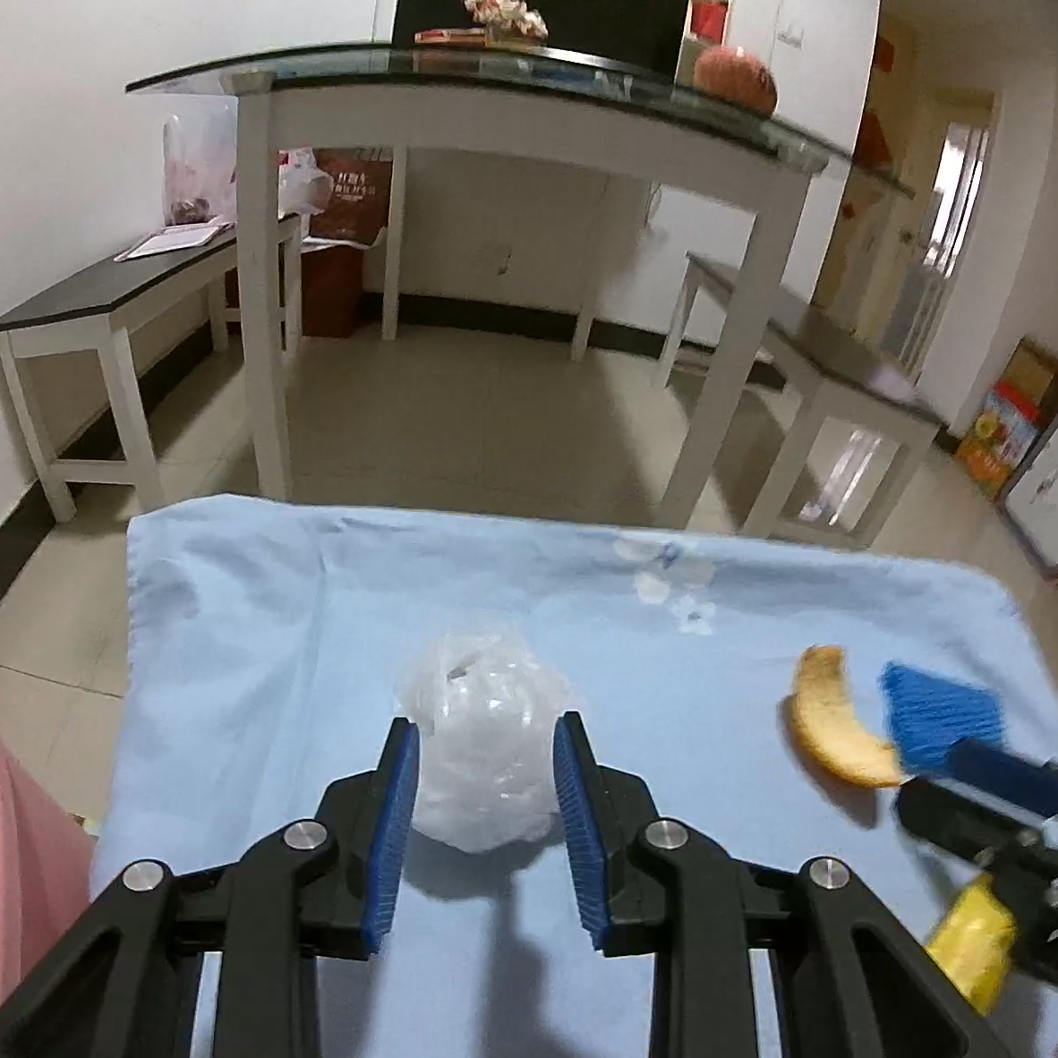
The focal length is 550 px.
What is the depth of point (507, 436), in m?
1.26
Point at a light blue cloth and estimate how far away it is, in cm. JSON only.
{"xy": [485, 1036], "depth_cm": 11.6}
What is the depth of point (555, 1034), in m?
0.12
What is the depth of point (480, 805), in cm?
13.2
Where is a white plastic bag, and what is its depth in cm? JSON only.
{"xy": [485, 704], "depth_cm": 13.4}
